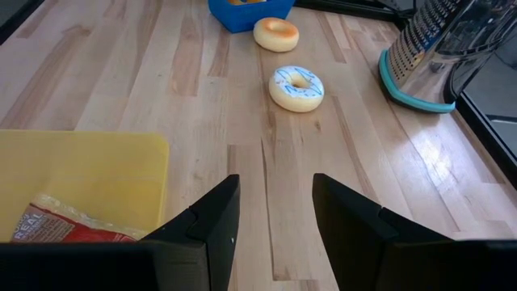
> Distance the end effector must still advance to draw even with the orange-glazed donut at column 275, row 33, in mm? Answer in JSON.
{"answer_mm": 399}
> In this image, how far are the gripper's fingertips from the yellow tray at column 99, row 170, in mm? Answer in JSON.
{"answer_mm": 225}
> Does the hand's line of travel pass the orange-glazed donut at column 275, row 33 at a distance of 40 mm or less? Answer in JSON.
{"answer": false}
